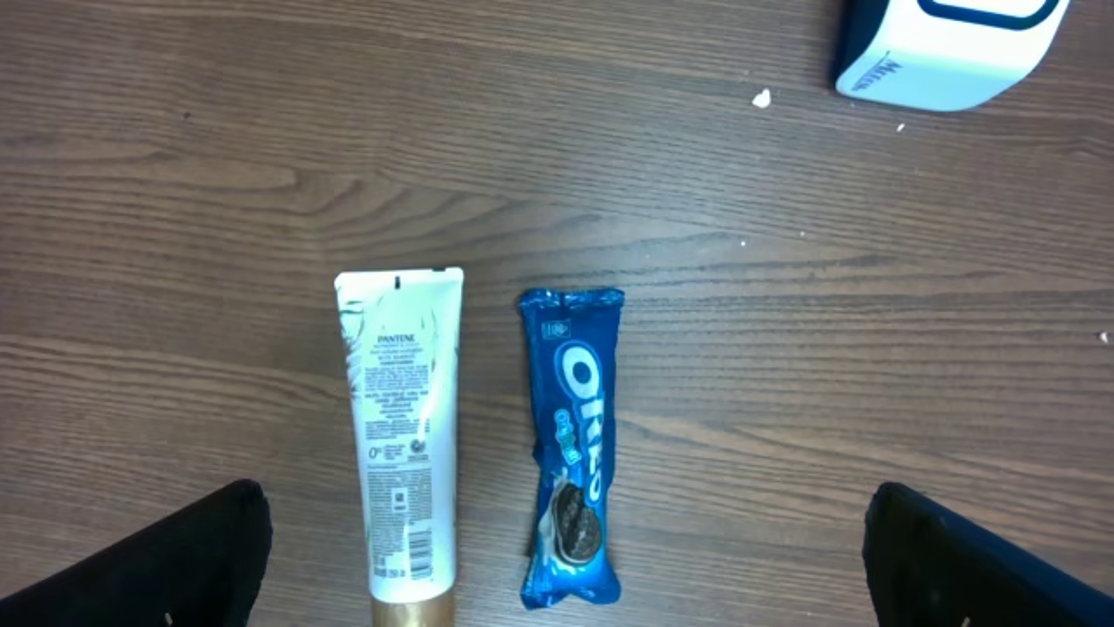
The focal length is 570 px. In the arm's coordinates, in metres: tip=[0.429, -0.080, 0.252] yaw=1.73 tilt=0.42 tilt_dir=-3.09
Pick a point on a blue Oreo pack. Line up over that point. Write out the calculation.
Blue Oreo pack: pixel (570, 319)
Spot straight below the gripper: (539, 360)
Offset right in the image ≈ 0.017 m
Offset up in the image ≈ 0.024 m
Image right, in the arm's axes = (cos(yaw), sin(yaw)) = (cos(1.73), sin(1.73)) = (-0.159, 0.987)
Image up, in the arm's axes = (-sin(yaw), cos(yaw)) = (-0.987, -0.159)
Move = offset right * image right + offset up * image up = 0.017 * (-0.159, 0.987) + 0.024 * (-0.987, -0.159) = (-0.026, 0.013) m
Target = tip + move = (0.429, -0.080) + (-0.026, 0.013) = (0.403, -0.067) m
Distance to move = sqrt((-0.026)^2 + 0.013^2) = 0.029 m
Lined up already (within 0.02 m)? 0.029 >= 0.02, so no
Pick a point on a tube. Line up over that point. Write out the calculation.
Tube: pixel (401, 303)
Spot straight below the gripper: (539, 360)
Offset right in the image ≈ -0.083 m
Offset up in the image ≈ 0.032 m
Image right, in the arm's axes = (cos(yaw), sin(yaw)) = (cos(1.73), sin(1.73)) = (-0.159, 0.987)
Image up, in the arm's axes = (-sin(yaw), cos(yaw)) = (-0.987, -0.159)
Move = offset right * image right + offset up * image up = -0.083 * (-0.159, 0.987) + 0.032 * (-0.987, -0.159) = (-0.018, -0.087) m
Target = tip + move = (0.429, -0.080) + (-0.018, -0.087) = (0.411, -0.167) m
Distance to move = sqrt((-0.018)^2 + (-0.087)^2) = 0.089 m
Lined up already (within 0.02 m)? 0.089 >= 0.02, so no
